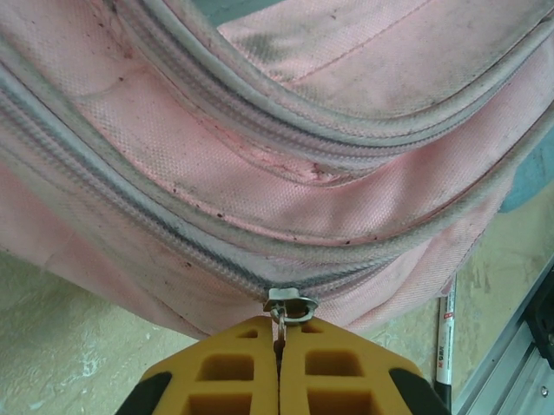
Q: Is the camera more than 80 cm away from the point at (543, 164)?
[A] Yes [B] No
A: [B] No
